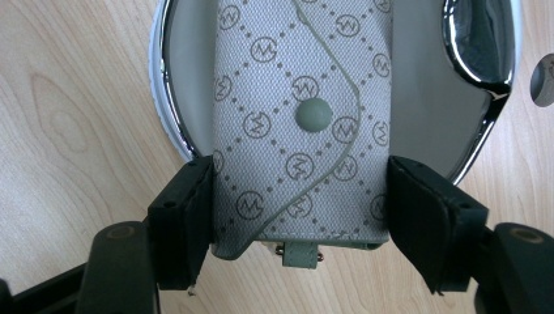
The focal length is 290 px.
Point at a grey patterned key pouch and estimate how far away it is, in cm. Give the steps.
Location: (302, 76)
Edges: (214, 131), (387, 134)
Apparent span = √((387 − 214)² + (134 − 131)²) = 173 px
Actual span ≈ 5.3 cm
Depth = focal length × actual span / apparent span = 290 × 5.3 / 173 = 8.9 cm
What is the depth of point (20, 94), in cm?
14.5
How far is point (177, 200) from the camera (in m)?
0.067
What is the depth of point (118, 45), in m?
0.154
